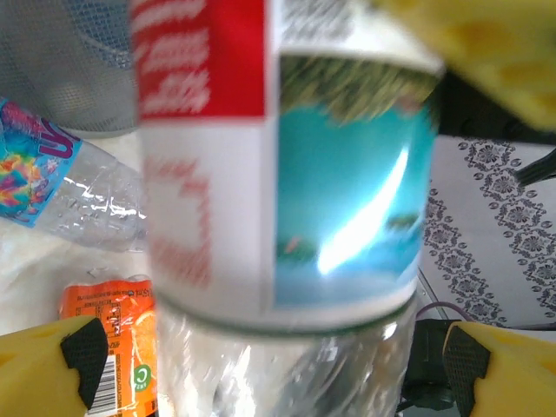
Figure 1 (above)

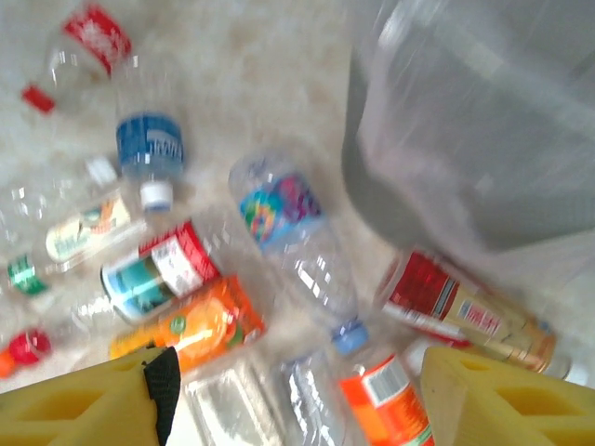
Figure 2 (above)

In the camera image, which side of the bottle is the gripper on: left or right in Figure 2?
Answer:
right
